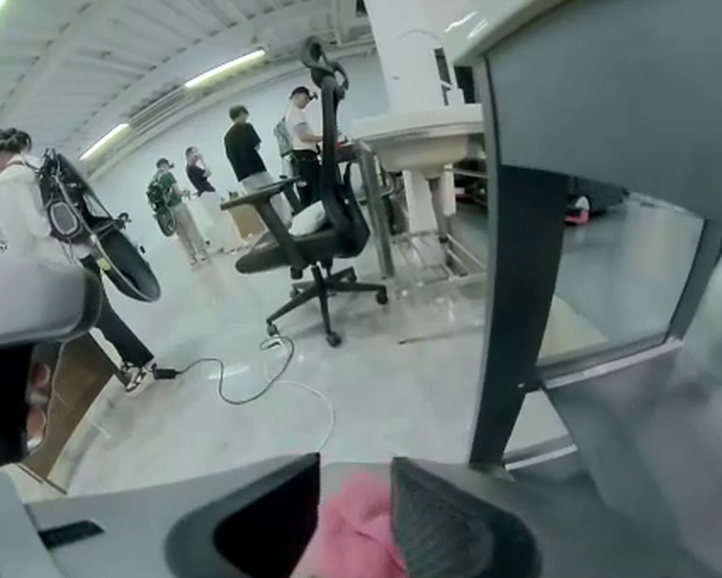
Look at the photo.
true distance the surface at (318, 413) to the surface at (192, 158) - 354.8 centimeters
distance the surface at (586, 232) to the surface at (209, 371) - 188.7 centimeters
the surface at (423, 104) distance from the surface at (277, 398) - 153.8 centimeters
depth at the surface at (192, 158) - 282.4 centimeters
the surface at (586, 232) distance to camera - 90.9 centimeters
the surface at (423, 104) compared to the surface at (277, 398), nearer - the surface at (277, 398)
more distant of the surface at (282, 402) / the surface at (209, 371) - the surface at (209, 371)
